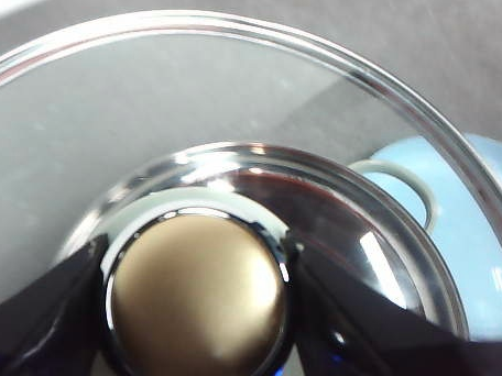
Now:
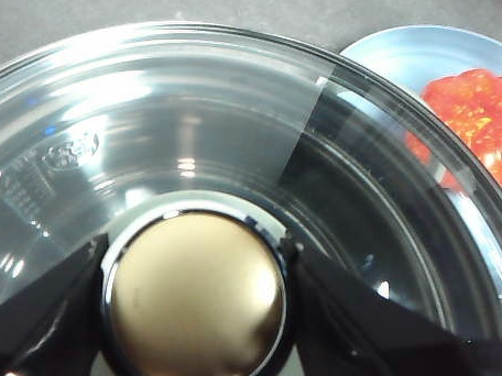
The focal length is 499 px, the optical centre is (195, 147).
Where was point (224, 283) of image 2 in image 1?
moved
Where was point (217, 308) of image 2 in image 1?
moved
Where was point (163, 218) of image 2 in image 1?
moved
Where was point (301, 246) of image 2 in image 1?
on the gripper
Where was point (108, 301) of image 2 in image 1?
moved
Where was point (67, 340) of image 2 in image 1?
on the gripper
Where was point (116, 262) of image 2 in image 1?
moved
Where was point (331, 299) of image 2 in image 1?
on the gripper
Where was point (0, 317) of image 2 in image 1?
on the gripper
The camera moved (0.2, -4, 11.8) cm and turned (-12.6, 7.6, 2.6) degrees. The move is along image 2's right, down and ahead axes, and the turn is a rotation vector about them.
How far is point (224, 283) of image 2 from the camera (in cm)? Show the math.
In image 1: it moved, so can't triangulate
Depth by eye ≈ 10.5 cm
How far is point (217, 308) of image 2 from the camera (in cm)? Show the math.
In image 1: it moved, so can't triangulate
Depth by eye ≈ 10.3 cm
